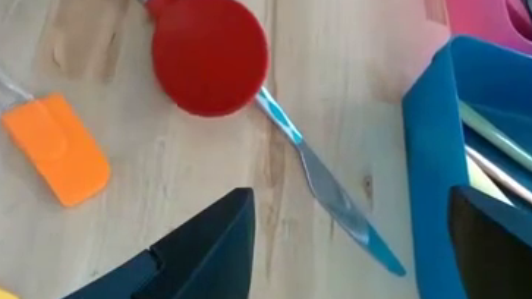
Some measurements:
**To bring the pink tray @ (x=488, y=16) to the middle of the view, should the viewport pan left or right?**
right

**A horizontal line sweeps up the photo from the bottom edge. Which of the orange spatula @ (x=43, y=125) or the thin blue knife @ (x=329, y=192) does it touch first?**
the thin blue knife

**Suppose the camera faces due south. Is the orange spatula @ (x=43, y=125) on the east or west side of the thin blue knife @ (x=329, y=192)?**
east

**Sorting detections by x descending, would the orange spatula @ (x=43, y=125) come after or before an object sitting exactly at the image centre?**
after

**The pink tray @ (x=488, y=16) would linger in the frame longest under a pan in which direction, left or right?**
right

**If the red spoon @ (x=208, y=38) were turned to face toward the thin blue knife @ (x=329, y=192), which way would it face in the image, left or right?**
right

